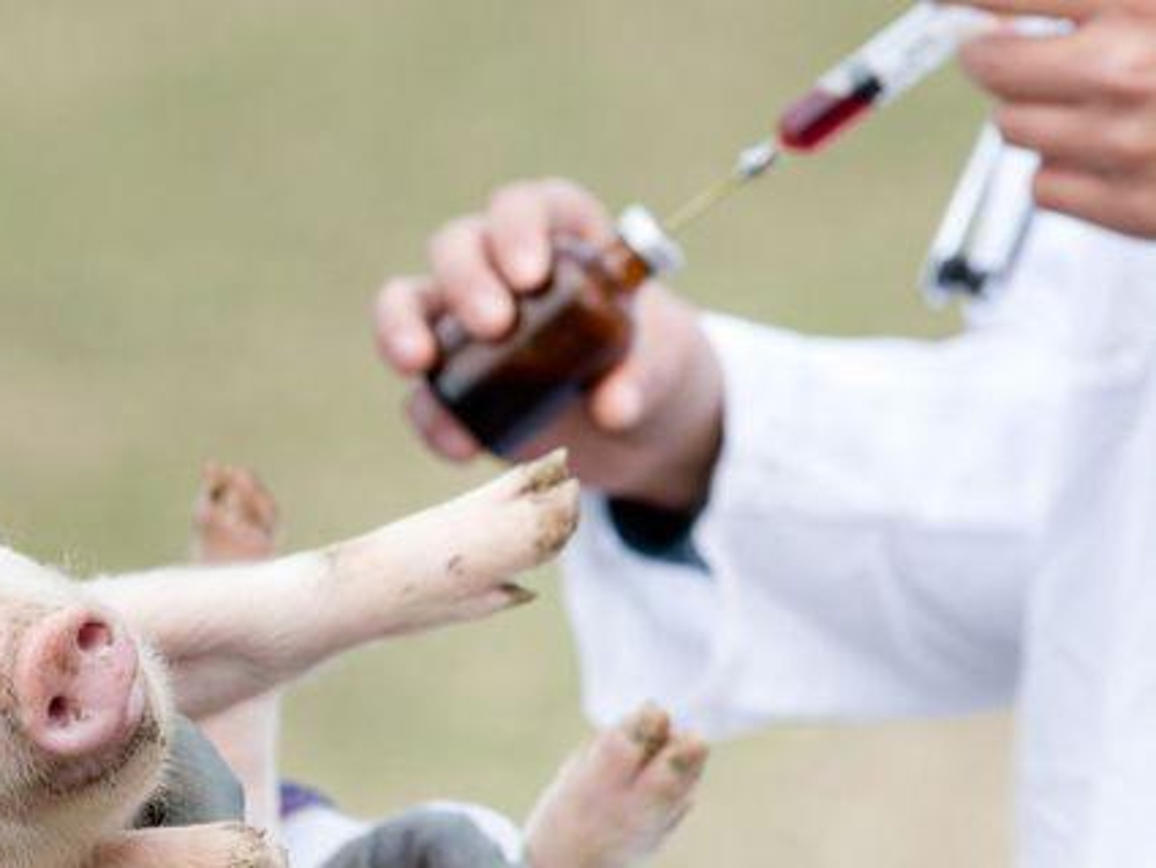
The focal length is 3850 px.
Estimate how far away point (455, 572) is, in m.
1.076
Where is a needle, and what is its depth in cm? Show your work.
Pixel: (724, 186)
Edges: (665, 229), (776, 148)
Size in pixels = sqrt((776 - 665)**2 + (229 - 148)**2) = 137 px
Actual size ~ 4.7 cm
Distance from the camera = focal length * actual size / size in pixels = 3850 * 4.7 / 137 = 132.1 cm
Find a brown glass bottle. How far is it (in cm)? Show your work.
Pixel: (553, 338)
Edges: (463, 423), (662, 232)
Size in pixels = sqrt((662 - 463)**2 + (423 - 232)**2) = 276 px
Actual size ~ 9.0 cm
Distance from the camera = focal length * actual size / size in pixels = 3850 * 9.0 / 276 = 125.5 cm
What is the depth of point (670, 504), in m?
1.415
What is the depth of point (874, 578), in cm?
139.4
